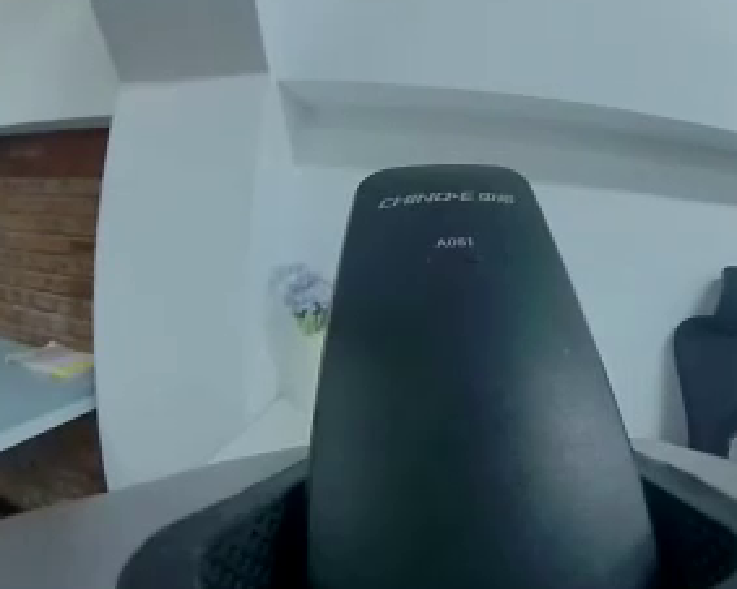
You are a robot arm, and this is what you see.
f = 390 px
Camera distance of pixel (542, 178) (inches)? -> ~33.8 inches
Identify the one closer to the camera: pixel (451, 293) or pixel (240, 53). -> pixel (451, 293)
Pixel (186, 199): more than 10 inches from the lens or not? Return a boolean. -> true
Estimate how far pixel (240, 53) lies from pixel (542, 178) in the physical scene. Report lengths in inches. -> ~29.1 inches
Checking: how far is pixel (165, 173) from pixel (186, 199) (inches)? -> ~3.2 inches
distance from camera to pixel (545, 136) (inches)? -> ~33.3 inches
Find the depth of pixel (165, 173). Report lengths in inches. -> ~32.3 inches
